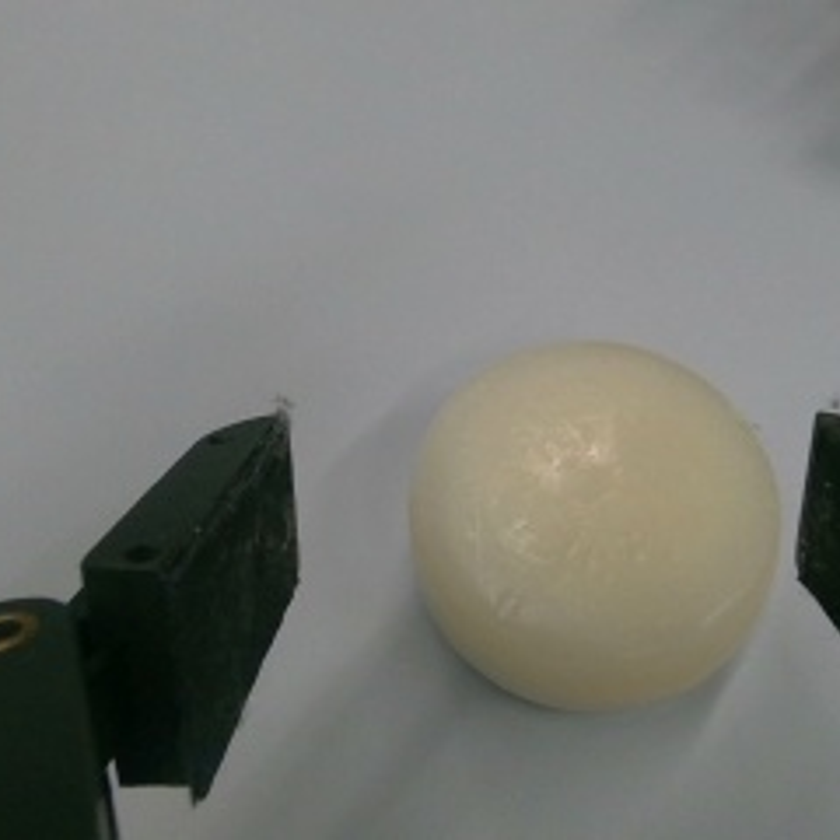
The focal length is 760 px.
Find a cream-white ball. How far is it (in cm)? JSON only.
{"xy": [596, 498], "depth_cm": 12.6}
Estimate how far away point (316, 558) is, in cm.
15.5
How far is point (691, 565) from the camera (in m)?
0.121
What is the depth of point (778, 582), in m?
0.158
